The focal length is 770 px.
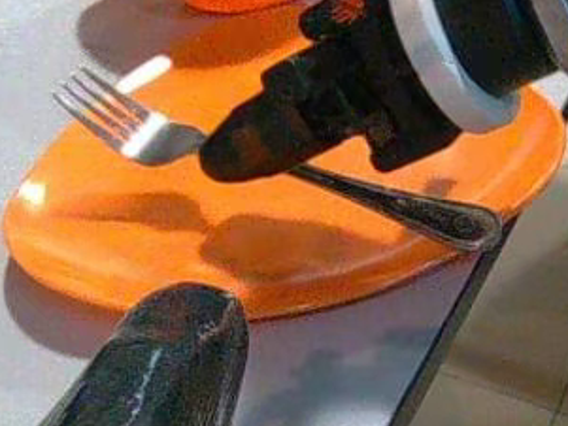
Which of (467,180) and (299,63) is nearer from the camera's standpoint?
(299,63)

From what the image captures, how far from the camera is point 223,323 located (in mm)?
90

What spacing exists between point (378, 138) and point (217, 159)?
65mm

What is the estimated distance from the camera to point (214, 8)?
449 millimetres

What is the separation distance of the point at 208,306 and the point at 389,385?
14.9 cm

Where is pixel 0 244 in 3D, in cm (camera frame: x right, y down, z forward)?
(-11.2, 1.3, 31.6)

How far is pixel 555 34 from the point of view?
196mm

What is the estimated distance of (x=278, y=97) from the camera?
0.799ft

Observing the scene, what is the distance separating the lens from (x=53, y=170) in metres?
0.33

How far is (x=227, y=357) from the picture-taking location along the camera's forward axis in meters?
0.09

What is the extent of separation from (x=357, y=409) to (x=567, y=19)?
0.12 metres

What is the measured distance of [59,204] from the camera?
312mm

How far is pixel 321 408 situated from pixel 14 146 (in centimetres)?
22.0

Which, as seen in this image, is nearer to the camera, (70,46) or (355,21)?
(355,21)

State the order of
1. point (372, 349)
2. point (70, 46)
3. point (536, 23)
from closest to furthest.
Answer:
point (536, 23), point (372, 349), point (70, 46)

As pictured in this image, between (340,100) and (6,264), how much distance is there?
154 millimetres

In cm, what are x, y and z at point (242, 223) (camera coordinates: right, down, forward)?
(-1.5, 0.4, 29.4)

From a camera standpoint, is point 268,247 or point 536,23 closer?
point 536,23

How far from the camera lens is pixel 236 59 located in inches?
15.85

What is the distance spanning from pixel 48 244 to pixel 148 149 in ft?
0.17

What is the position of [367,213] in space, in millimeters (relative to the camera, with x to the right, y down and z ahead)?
(31, 0, 282)

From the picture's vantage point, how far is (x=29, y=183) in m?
0.32

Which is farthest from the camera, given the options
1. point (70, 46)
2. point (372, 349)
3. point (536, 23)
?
point (70, 46)
